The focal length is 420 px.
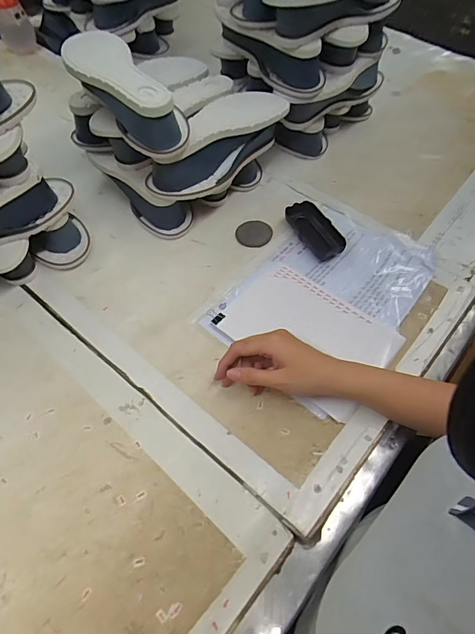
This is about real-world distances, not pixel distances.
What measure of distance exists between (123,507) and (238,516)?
0.123 metres

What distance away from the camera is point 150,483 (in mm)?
458

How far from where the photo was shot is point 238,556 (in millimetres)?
424

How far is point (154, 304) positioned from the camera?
0.591 metres

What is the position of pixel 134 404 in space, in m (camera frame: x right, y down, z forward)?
(-0.125, 0.107, 0.509)

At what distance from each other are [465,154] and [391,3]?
0.285 m

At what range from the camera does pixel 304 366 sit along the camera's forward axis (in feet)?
1.536

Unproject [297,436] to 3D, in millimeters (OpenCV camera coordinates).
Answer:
(70, 139, 484)

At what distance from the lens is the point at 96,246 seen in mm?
652

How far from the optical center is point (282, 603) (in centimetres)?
41.7

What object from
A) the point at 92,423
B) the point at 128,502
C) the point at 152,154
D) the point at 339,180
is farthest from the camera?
the point at 339,180

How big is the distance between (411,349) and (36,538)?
48.5 cm

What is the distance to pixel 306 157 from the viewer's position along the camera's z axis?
30.23 inches

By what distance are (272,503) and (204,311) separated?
10.22 inches

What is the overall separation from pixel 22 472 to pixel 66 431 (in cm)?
6.0

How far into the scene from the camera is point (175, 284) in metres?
0.610

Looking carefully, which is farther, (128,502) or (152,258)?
(152,258)

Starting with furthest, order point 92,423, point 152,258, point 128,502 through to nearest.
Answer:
point 152,258
point 92,423
point 128,502

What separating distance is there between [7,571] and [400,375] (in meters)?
0.461

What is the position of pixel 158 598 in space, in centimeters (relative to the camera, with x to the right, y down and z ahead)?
(-7.6, 27.1, 40.1)

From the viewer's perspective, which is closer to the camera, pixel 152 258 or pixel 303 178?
pixel 152 258

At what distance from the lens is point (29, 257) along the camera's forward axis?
611 millimetres

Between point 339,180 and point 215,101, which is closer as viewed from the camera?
point 215,101
